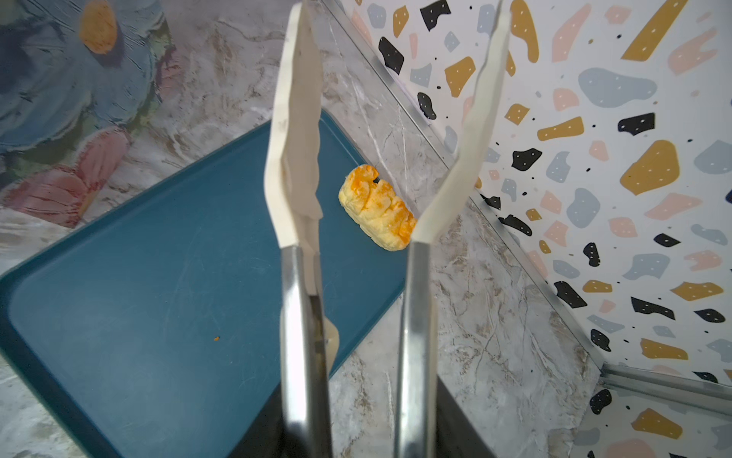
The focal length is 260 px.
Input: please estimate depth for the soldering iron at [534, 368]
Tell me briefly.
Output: I can't see the soldering iron here.
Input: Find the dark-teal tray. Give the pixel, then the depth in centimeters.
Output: [158, 257], 26.5 cm
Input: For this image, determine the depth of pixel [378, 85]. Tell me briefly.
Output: About 41.7 cm.
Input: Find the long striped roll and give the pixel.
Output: There isn't a long striped roll in this view.
